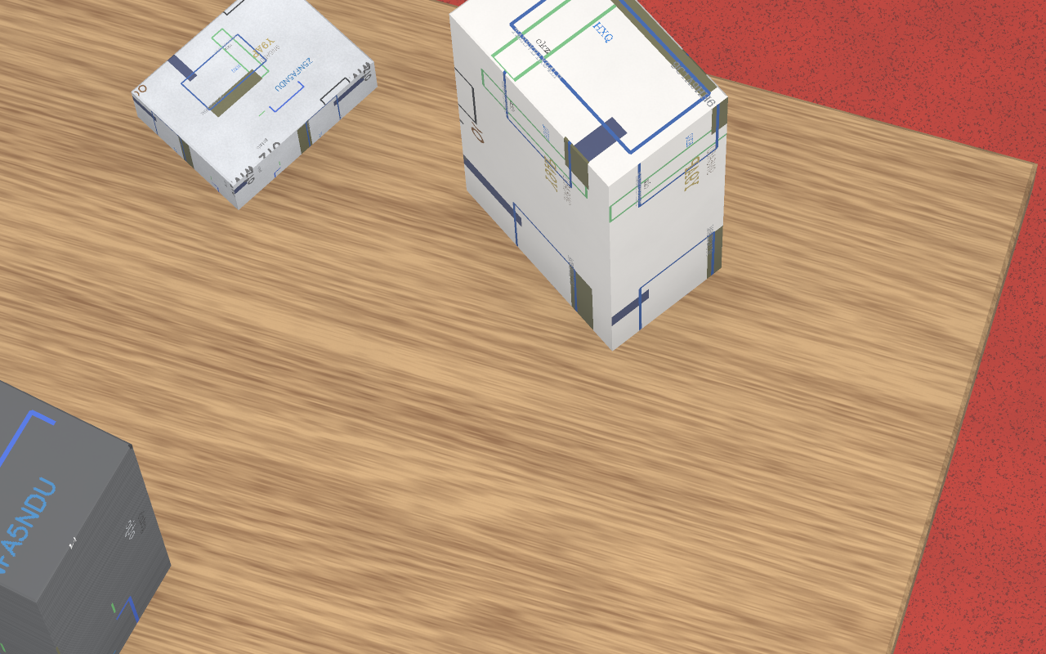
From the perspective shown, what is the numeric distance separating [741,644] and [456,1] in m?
0.908

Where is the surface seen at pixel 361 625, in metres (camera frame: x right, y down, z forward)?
(-0.068, 0.126, 1.654)

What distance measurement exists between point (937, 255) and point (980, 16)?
772mm

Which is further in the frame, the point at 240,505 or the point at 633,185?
the point at 240,505

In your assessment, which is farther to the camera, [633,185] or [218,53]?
[218,53]

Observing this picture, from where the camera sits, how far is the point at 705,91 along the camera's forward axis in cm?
156.3

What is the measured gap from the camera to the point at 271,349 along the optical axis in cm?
170.6

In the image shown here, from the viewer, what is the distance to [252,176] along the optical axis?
171.9 cm

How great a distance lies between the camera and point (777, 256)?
1.716 meters

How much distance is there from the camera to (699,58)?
2.455 m

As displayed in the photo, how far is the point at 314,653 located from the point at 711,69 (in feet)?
2.890

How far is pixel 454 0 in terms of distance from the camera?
2477 mm

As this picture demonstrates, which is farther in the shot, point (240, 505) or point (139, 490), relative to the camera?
point (240, 505)

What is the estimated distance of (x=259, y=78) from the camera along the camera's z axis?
5.673 feet

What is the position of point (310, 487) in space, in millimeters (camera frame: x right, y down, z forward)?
(-91, 69, 1679)

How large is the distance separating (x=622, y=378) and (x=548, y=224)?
8.3 centimetres

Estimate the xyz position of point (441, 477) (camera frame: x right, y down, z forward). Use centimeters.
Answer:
(-3.5, 6.4, 168.0)

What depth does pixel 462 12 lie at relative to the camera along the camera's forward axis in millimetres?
1580

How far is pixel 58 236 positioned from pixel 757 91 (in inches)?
12.48

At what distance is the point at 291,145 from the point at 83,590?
0.257 metres

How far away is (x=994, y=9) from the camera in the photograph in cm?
246.3
